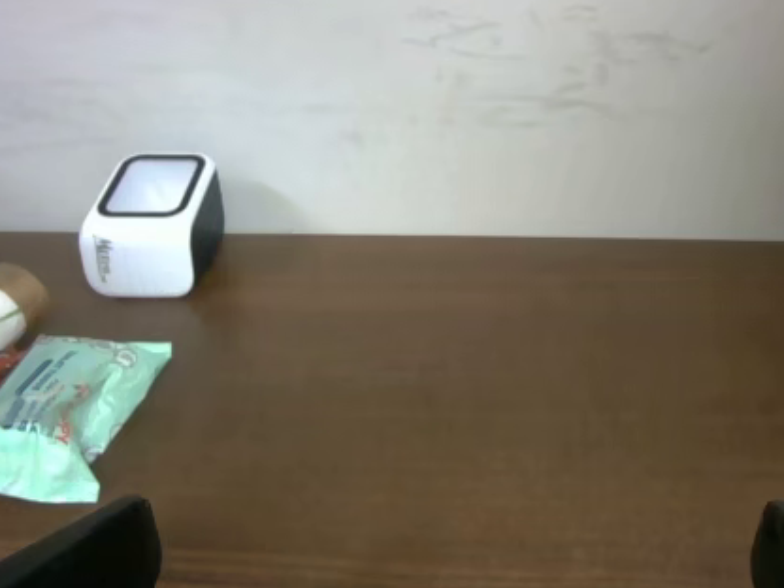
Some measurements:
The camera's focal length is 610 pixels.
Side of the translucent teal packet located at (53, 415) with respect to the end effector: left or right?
Left, that's it.
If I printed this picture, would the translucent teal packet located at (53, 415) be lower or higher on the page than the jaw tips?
In the picture, the translucent teal packet located at (53, 415) appears higher than the jaw tips.
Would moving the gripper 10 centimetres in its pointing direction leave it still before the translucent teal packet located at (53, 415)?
yes
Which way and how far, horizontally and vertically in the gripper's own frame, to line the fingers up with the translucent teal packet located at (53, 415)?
Go 20.8 centimetres left and 11.1 centimetres down.
